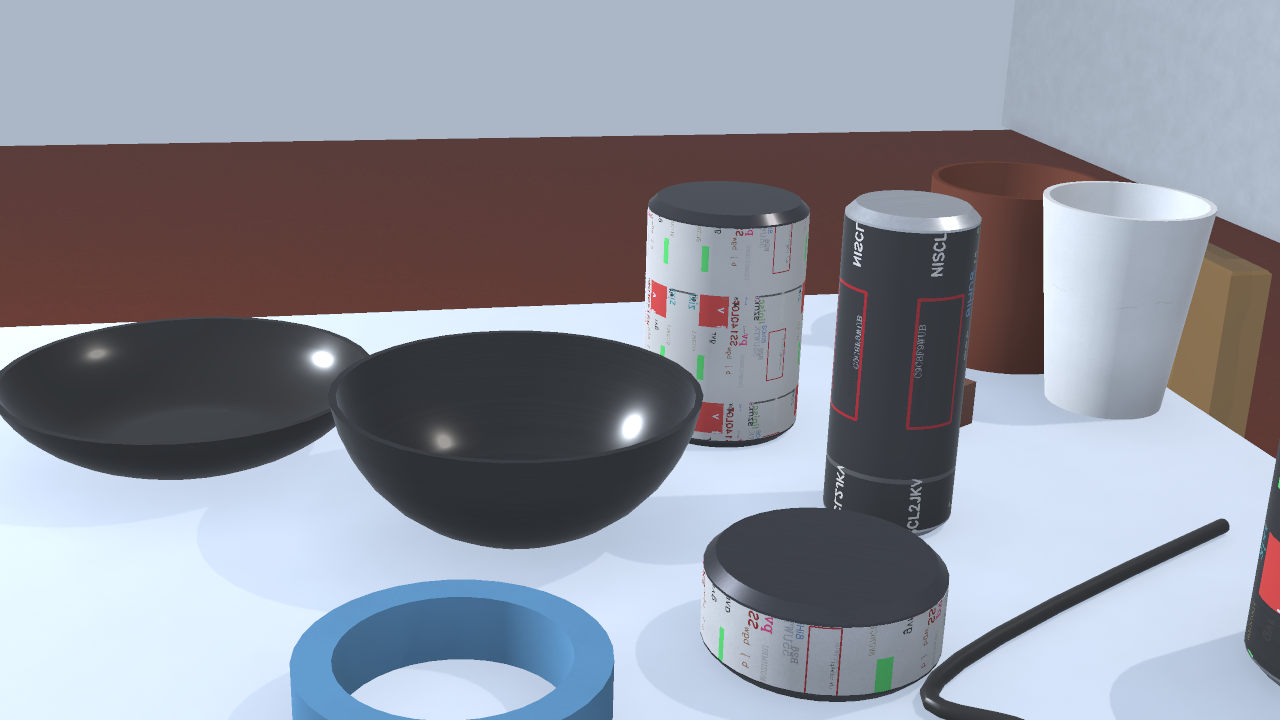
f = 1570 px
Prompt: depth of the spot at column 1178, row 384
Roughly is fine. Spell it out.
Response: One thousand nine hundred eighty-six millimetres.

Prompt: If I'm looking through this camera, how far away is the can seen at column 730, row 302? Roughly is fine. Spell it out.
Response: Six hundred ninety-five millimetres.

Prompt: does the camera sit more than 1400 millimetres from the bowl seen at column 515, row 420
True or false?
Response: False.

